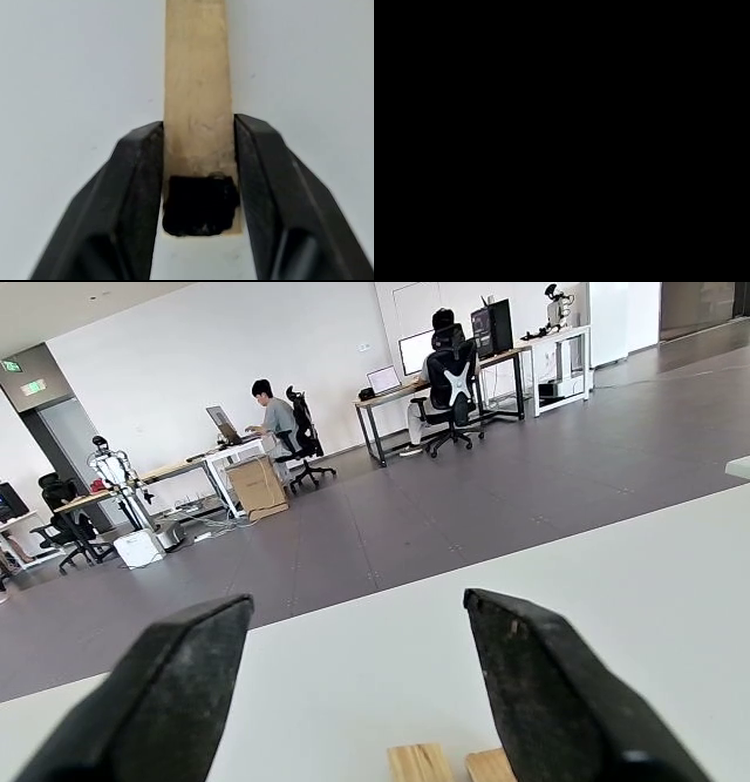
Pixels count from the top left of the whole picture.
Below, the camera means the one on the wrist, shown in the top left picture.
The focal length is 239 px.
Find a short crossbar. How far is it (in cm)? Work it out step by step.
Pixel: (194, 33)
Opposite edges: (165, 80), (229, 75)
Apparent size = sqrt((229 - 165)^2 + (80 - 75)^2) = 64 px
True size ≈ 2.6 cm
Depth = focal length * true size / apparent size = 239 * 2.6 / 64 = 9.7 cm
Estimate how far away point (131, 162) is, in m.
0.067
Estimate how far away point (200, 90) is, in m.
0.096
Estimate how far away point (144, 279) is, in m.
0.067
